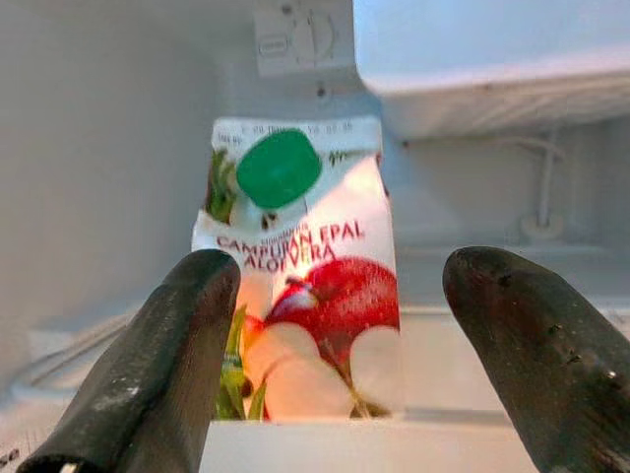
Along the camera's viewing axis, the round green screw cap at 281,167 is 14.0 cm out.
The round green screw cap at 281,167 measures 2.9 cm across.
